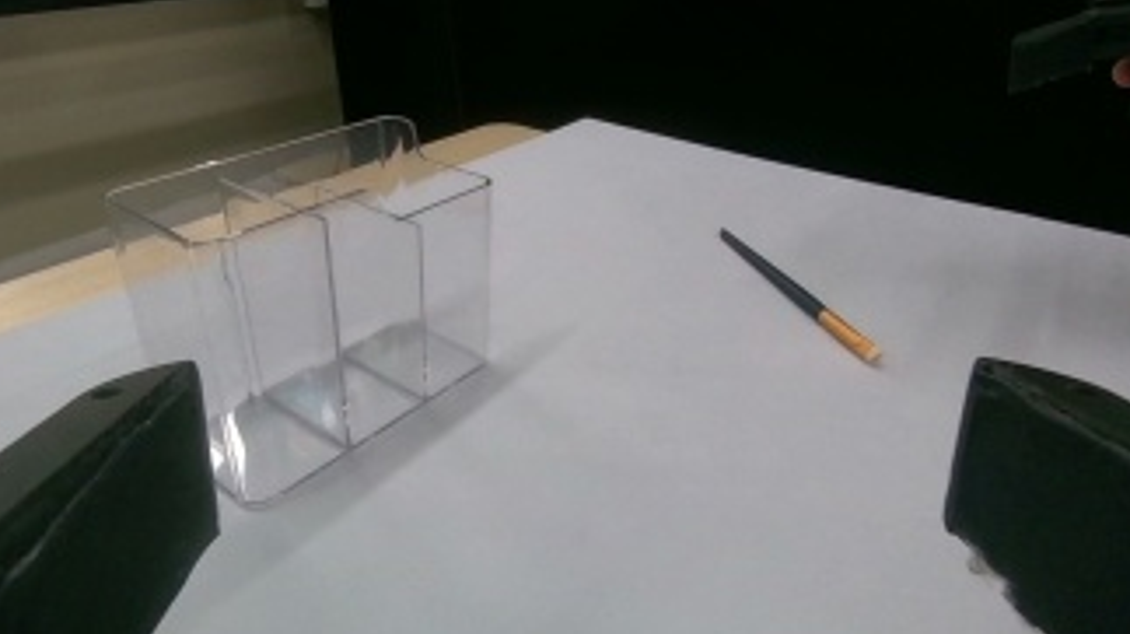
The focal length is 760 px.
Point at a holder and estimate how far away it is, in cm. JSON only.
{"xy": [306, 246], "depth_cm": 23.5}
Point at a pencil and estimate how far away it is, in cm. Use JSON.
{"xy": [806, 299], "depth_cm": 38.6}
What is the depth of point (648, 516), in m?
0.262
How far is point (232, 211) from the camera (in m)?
0.258
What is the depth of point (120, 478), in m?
0.068
